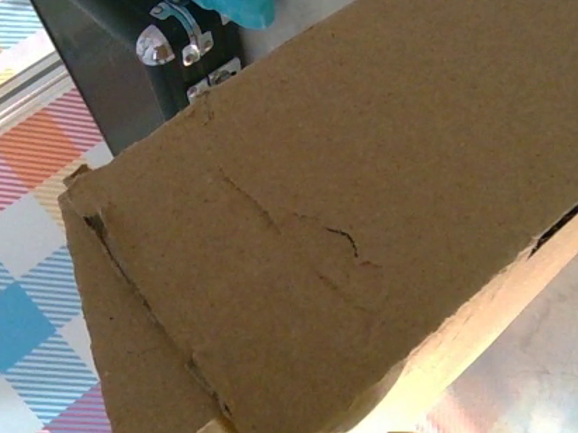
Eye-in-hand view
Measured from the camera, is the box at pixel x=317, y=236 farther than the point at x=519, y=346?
no
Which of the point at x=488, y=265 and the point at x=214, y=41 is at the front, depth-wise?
the point at x=488, y=265
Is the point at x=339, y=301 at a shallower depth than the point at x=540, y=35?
yes
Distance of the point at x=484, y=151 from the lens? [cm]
8.8 centimeters
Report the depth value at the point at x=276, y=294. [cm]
7.8 centimeters
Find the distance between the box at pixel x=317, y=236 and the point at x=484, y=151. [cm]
3.0 centimeters
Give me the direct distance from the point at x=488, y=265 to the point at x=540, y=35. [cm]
4.6 centimeters
